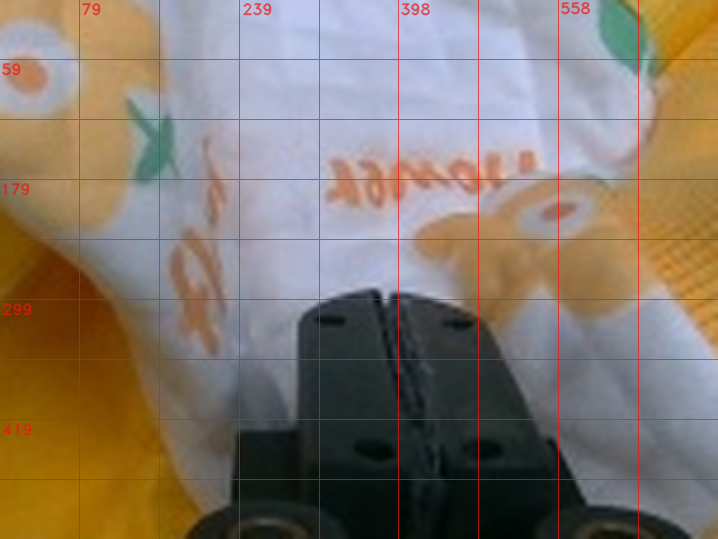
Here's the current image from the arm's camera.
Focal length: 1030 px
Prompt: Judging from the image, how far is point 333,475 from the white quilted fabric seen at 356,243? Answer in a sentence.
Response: Between point 333,475 and the white quilted fabric seen at 356,243, the distance is 1.4 inches.

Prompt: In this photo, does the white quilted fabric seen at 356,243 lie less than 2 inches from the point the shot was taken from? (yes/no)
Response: no

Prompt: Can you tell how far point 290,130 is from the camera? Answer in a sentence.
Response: Along the camera's viewing axis, point 290,130 is 4.5 inches out.

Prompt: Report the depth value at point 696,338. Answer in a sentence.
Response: The picture puts point 696,338 at a depth of 3.6 inches.

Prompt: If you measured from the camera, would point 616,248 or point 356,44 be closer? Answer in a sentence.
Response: Of point 616,248 and point 356,44, the camera is closer to point 616,248.

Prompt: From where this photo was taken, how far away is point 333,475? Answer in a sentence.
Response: Along the camera's viewing axis, point 333,475 is 3.0 inches out.

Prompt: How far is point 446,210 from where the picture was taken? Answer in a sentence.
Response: Point 446,210 is at a depth of 4.4 inches.

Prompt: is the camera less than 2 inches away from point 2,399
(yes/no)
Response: no

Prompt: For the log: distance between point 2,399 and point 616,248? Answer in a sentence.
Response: A straight line from point 2,399 to point 616,248 would be 2.3 inches long.

